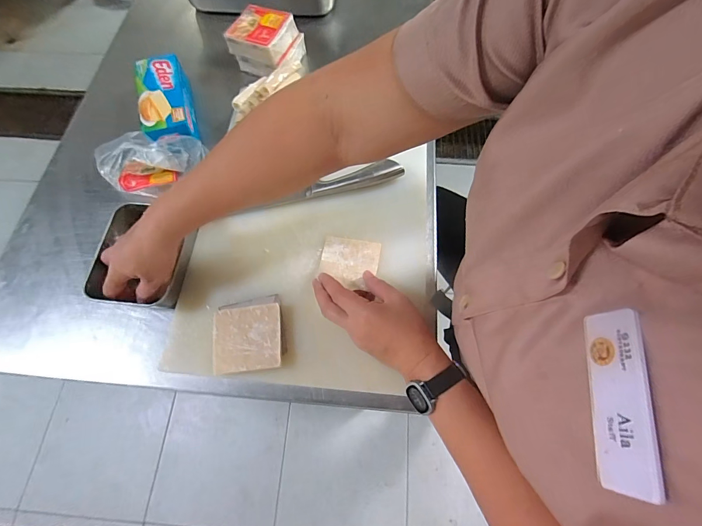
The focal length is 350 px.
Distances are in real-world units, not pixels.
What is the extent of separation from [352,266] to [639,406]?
33.1 cm

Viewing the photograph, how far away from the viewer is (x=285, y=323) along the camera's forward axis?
419mm

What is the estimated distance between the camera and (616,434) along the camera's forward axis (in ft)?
0.487

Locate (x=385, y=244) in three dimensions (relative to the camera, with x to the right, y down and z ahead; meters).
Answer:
(0.046, -0.025, 0.461)

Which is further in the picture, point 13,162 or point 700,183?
point 13,162

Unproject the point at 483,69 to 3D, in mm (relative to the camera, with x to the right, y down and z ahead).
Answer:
(82, -119, 213)

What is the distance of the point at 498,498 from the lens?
29.2cm

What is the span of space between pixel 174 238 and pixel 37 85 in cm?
249.7

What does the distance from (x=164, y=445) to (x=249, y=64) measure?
1.253 meters

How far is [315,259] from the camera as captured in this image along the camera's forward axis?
45.6 cm

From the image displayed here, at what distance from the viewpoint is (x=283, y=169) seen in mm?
311

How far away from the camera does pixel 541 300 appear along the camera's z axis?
0.685 feet

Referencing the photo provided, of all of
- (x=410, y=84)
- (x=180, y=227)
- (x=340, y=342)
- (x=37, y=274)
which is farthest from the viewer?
(x=37, y=274)

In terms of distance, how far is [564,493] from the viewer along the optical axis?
18.0 cm

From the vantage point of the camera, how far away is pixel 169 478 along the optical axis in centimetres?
115.7

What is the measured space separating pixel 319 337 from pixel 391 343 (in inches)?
3.97

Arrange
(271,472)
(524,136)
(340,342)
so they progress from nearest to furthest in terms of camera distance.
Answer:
(524,136) < (340,342) < (271,472)

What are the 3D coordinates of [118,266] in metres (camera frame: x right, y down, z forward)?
(-0.248, 0.004, 0.370)

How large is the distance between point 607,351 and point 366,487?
1.206 meters

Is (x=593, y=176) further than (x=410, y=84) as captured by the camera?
No

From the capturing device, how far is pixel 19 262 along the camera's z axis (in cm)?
48.1

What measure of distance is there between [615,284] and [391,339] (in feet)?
0.694

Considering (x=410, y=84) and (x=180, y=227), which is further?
(x=180, y=227)
